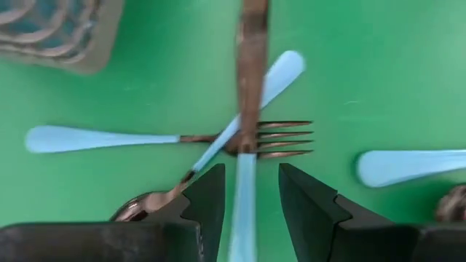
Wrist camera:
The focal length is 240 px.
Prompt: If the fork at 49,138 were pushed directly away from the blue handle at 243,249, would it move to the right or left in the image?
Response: left

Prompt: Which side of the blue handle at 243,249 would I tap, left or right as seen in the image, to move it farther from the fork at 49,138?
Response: left

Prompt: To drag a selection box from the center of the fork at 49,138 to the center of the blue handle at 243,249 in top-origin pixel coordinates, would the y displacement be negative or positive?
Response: positive

